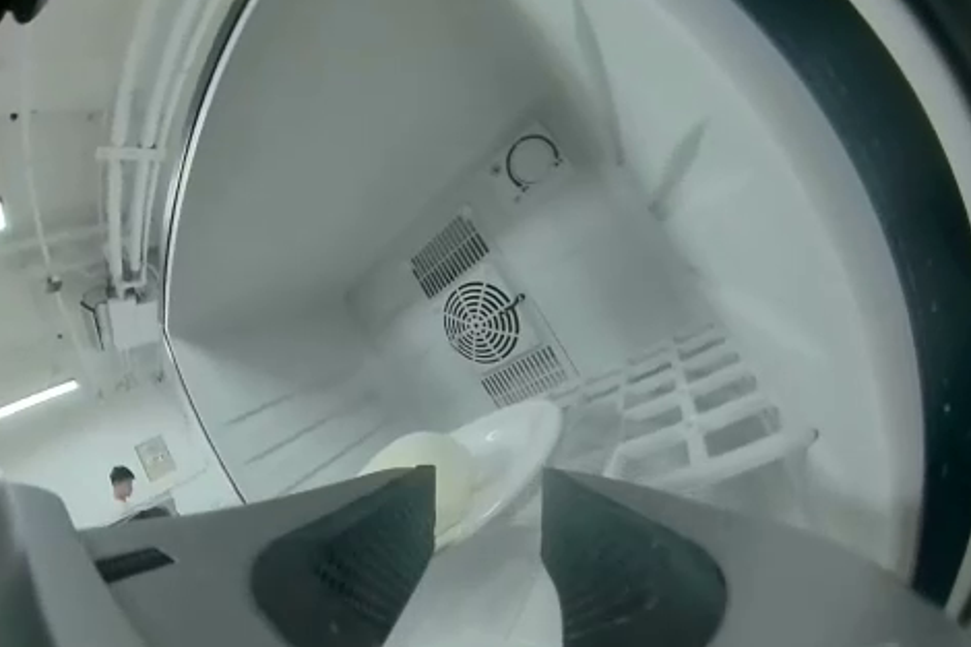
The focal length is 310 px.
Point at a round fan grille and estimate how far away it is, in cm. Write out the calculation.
Pixel: (482, 321)
Edges: (482, 282), (482, 362)
Size in the image = 362 - 282 = 80 px
True size: about 7.9 cm
Distance = focal length * true size / size in the image = 310 * 7.9 / 80 = 30.6 cm
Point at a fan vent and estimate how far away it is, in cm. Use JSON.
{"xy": [459, 247], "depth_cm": 29.2}
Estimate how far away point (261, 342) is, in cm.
28.6
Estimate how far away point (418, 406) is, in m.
0.364
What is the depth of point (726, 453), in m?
0.081
